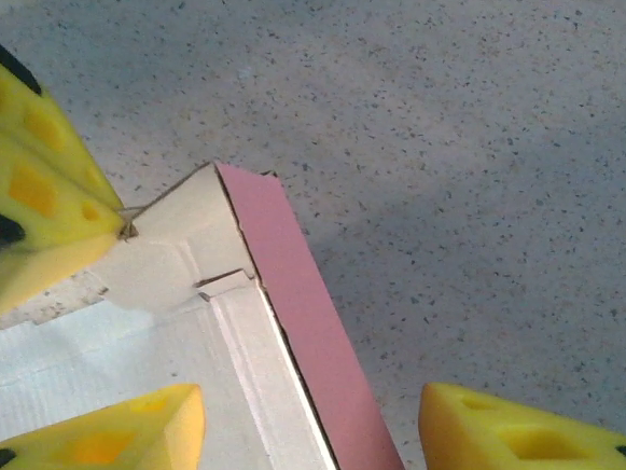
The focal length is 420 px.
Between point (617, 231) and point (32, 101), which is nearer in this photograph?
point (32, 101)

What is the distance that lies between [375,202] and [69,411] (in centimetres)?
19.8

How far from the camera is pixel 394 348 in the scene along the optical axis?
0.734 ft

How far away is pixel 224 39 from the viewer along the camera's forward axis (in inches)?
10.49

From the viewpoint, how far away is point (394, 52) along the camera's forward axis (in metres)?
0.267

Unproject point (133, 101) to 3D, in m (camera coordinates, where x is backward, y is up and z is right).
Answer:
(-0.254, 0.080, -0.109)

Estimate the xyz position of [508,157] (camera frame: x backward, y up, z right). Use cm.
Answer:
(-25.2, 4.5, 11.5)

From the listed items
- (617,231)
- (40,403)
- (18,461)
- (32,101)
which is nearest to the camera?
(18,461)

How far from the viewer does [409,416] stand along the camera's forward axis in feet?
0.707

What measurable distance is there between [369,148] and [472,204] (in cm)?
6.8

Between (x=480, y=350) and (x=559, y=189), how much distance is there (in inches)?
4.22

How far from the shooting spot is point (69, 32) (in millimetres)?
265

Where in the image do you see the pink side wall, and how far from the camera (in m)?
(298,309), 0.090 m

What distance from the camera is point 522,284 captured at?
9.22 inches

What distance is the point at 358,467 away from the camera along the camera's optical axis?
0.261 ft

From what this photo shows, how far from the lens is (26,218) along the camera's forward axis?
7.6cm

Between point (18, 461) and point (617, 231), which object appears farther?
point (617, 231)

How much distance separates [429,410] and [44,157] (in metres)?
0.098
